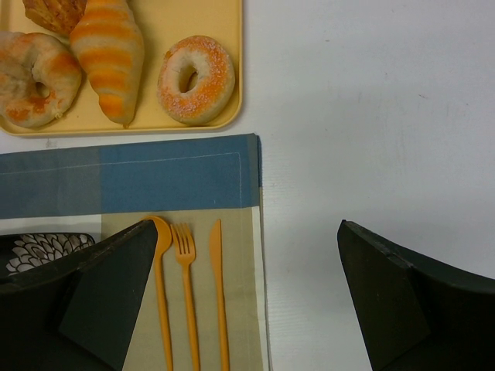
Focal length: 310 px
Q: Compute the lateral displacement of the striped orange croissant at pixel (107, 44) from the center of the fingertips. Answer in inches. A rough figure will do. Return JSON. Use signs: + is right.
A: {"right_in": -6}
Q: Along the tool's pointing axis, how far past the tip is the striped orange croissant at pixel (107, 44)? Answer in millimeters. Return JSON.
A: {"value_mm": 231}
